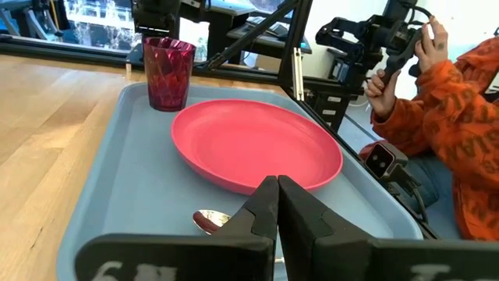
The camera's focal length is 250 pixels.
Question: Can the hand, opened 20 centimetres, get around the cup at (168, 53)?
Answer: Yes

Question: Along whichever side is longest, how long is the cup at (168, 53)? Reply in plain English.
Answer: Tip to tip, the cup at (168, 53) measures about 13.8 centimetres.

Question: how far away is the plate at (245, 140) from the camera in this shot
Reply in plain English.
Answer: The plate at (245, 140) is at a depth of 42.5 centimetres.

Question: What is the depth value of the cup at (168, 53)? Reply in plain English.
Answer: In this image, the depth of the cup at (168, 53) is roughly 41.1 centimetres.

